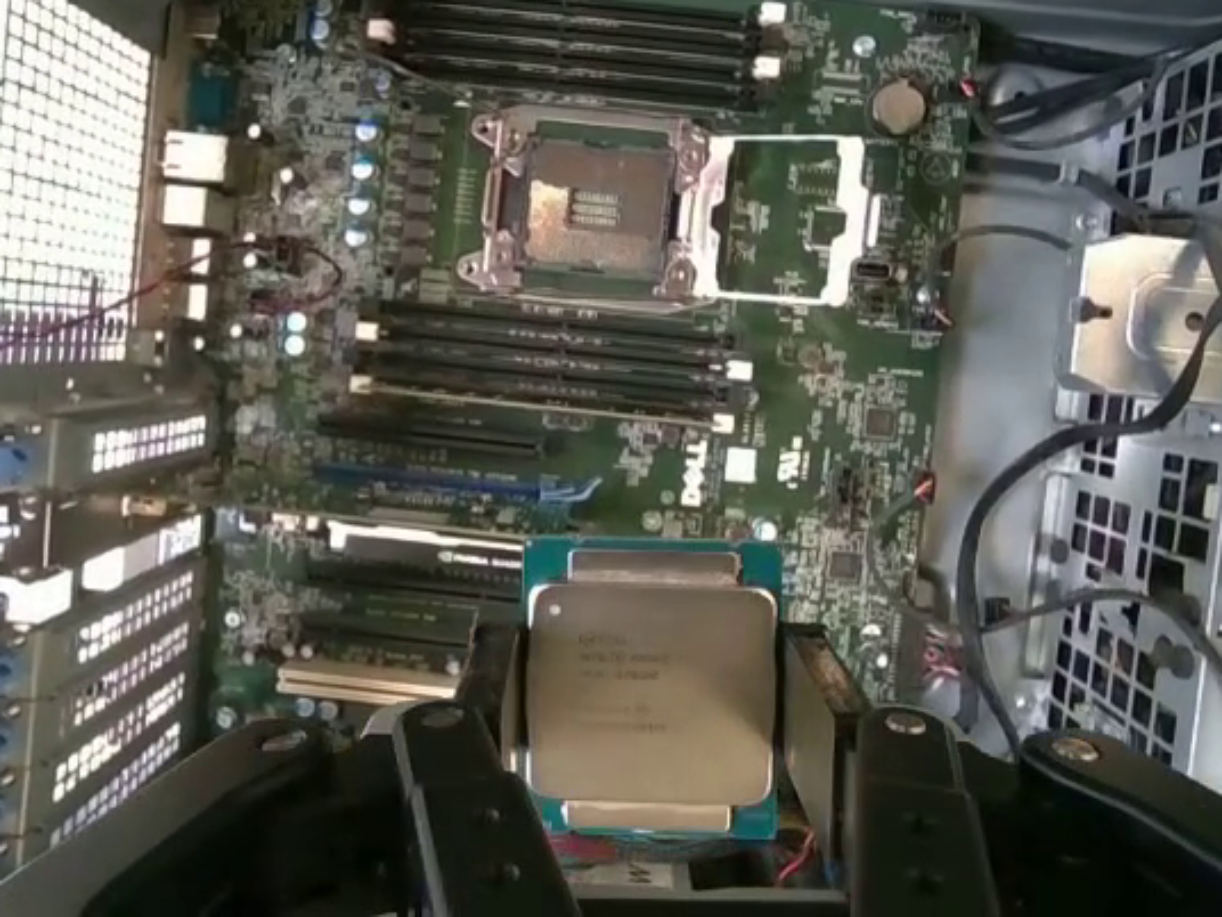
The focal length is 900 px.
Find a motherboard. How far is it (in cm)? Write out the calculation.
Location: (587, 242)
Endpoints: (211, 334), (933, 393)
Span in the image = sqrt((933 - 211)**2 + (393 - 334)**2) = 724 px
Actual span ~ 28.9 cm
Depth = focal length * actual span / span in the image = 900 * 28.9 / 724 = 35.9 cm
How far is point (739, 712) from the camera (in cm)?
15.5
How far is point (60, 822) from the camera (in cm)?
27.8
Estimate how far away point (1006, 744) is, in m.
0.362
